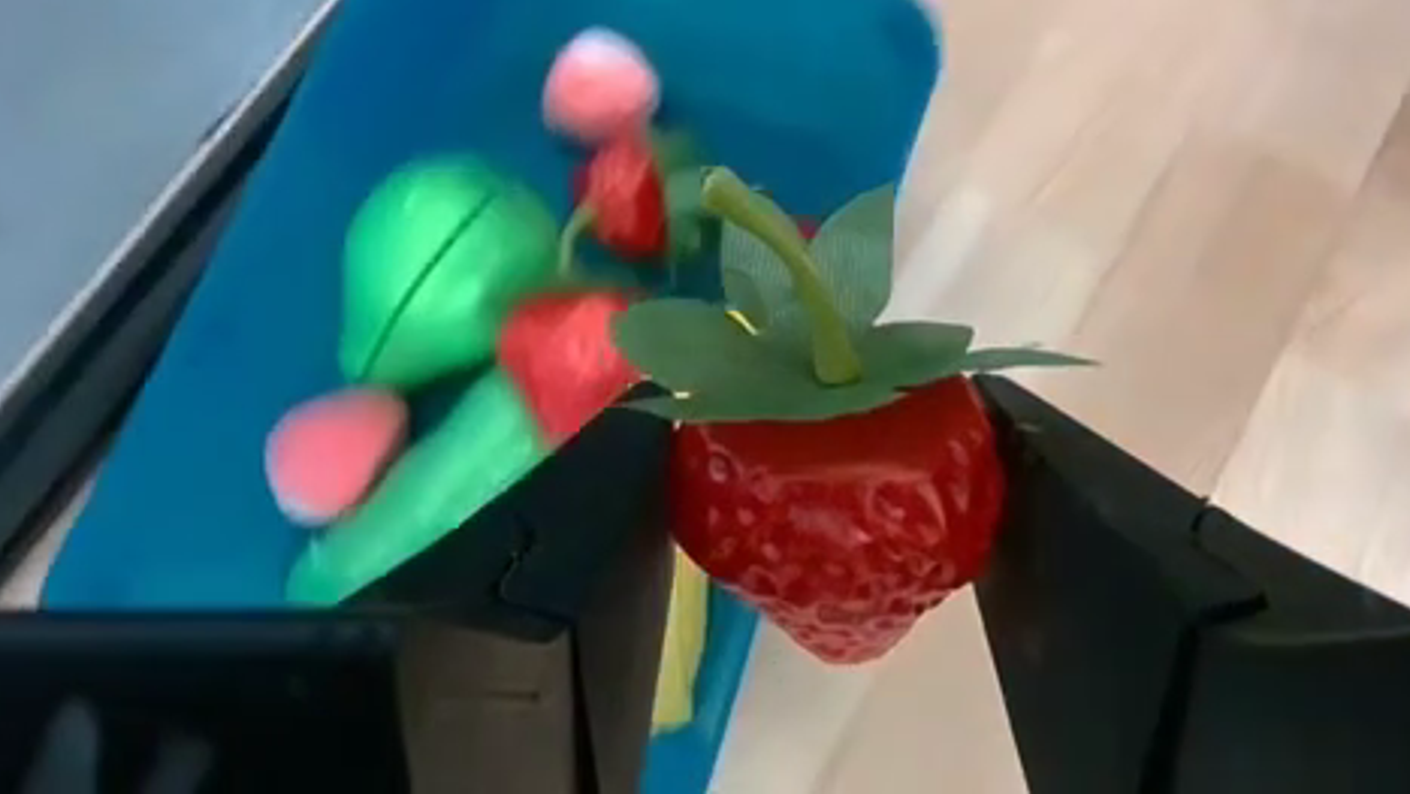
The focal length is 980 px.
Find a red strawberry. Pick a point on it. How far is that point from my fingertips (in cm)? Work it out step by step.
Where the fingertips would meet: at (824, 431), depth ≈ 11.0 cm
Red strawberry: at (834, 511), depth ≈ 8.3 cm
Forward = object depth - fingertip depth = 8.3 - 11.0 = -2.7 cm
Right of the fingertips ≈ -0.2 cm
Down from the fingertips ≈ 0.2 cm
Total distance = √(forward² + right² + down²) = √((-2.7)² + (-0.2)² + 0.2²) = 2.7 cm
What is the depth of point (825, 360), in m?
0.093
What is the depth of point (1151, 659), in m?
0.064
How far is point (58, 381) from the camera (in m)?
0.241
